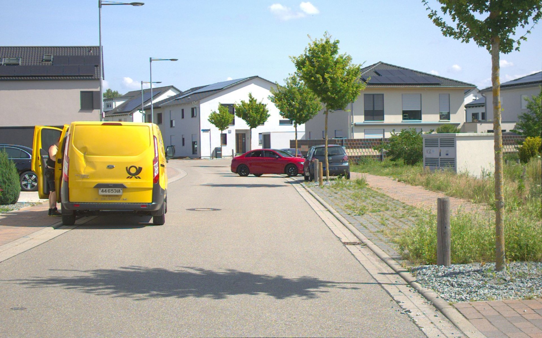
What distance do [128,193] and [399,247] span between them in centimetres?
564

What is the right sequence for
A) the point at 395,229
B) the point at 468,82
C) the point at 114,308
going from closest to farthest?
the point at 114,308 → the point at 395,229 → the point at 468,82

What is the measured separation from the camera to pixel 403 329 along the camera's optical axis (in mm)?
8407

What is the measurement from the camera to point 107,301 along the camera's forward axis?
9.76 metres

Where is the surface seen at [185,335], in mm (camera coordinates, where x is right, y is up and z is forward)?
(-689, -1398, 7993)

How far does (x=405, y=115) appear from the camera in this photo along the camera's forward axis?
75910 millimetres

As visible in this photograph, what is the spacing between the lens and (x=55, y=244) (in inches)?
603

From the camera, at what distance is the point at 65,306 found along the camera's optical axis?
939 centimetres

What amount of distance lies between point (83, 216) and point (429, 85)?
59994 mm

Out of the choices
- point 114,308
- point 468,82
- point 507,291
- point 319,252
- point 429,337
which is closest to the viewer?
point 429,337

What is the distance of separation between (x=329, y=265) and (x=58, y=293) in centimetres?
396

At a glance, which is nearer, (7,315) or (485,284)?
(7,315)

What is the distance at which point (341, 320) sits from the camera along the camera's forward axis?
8784 mm

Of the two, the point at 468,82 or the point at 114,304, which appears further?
the point at 468,82

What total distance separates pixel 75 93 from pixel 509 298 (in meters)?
64.1

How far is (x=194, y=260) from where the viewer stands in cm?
1334

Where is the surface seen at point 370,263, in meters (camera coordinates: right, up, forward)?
(1.38, -1.32, 13.17)

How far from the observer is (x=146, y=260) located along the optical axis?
13.3 m

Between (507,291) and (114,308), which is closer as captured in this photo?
(114,308)

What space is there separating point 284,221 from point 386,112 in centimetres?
5652

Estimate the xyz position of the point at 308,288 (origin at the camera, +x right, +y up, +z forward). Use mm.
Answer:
(438, -1361, 10738)

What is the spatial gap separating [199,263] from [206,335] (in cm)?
501

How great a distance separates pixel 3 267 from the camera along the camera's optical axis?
40.8ft
